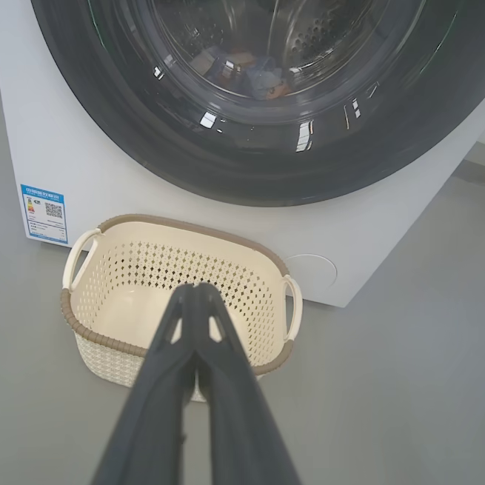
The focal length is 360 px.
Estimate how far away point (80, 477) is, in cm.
38.8
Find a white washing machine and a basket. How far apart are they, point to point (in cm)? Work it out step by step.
White washing machine: pixel (261, 104), depth ≈ 43.7 cm
Basket: pixel (152, 254), depth ≈ 55.7 cm
Difference across the image ≈ 24.0 cm
Depth difference = 55.7 - 43.7 = 12.0 cm
Distance = sqrt(difference across the image^2 + depth difference^2) = sqrt(24.0^2 + 12.0^2) = 26.8 cm
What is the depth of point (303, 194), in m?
0.437
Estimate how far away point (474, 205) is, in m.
1.085
